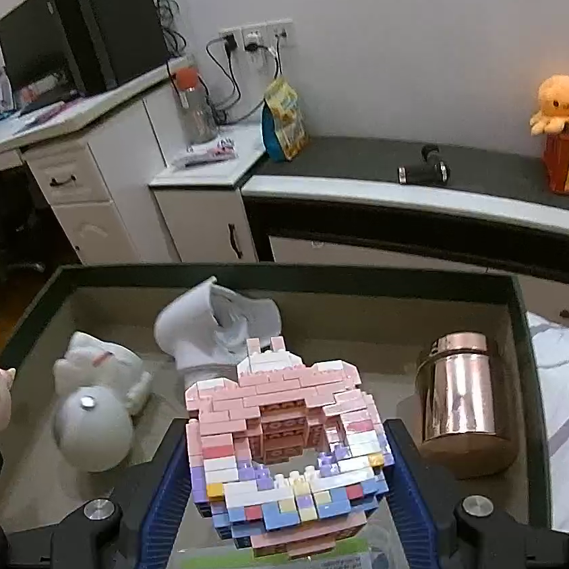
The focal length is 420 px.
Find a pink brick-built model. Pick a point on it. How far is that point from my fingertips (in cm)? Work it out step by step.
Where the fingertips would meet: pixel (287, 440), depth ≈ 12.9 cm
Pink brick-built model: pixel (283, 409), depth ≈ 10.6 cm
Ahead = object depth - fingertip depth = 10.6 - 12.9 = -2.3 cm
Right of the fingertips ≈ -0.1 cm
Down from the fingertips ≈ -1.5 cm
Distance = √(ahead² + right² + down²) = √((-2.3)² + (-0.1)² + (-1.5)²) = 2.7 cm
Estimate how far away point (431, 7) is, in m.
0.800
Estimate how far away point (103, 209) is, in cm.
105.1
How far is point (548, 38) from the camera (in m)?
0.717
